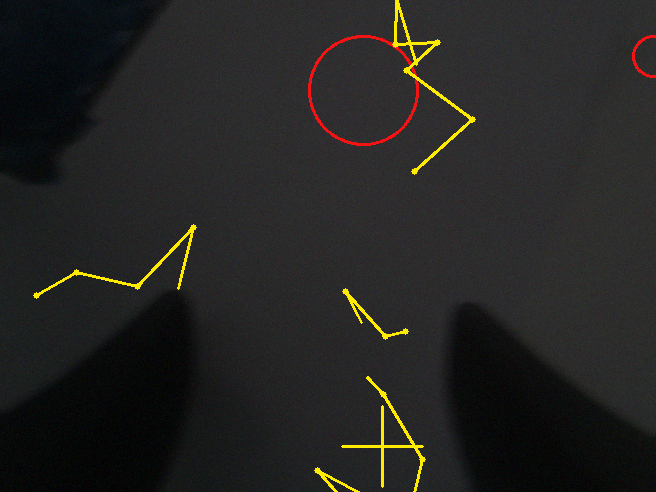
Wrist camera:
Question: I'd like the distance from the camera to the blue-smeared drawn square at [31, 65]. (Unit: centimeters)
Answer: 14.0

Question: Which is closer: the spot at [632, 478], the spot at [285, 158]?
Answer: spot at [632, 478]

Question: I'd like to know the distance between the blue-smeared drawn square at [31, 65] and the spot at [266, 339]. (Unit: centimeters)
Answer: 8.8

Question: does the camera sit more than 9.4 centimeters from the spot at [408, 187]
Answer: Yes.

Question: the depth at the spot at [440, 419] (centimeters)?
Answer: 13.3

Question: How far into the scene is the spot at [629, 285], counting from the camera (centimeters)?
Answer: 15.1

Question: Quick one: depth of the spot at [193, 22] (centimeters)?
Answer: 15.2

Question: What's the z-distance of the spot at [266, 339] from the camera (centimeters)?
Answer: 13.2

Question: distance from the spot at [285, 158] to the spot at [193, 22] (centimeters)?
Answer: 4.6

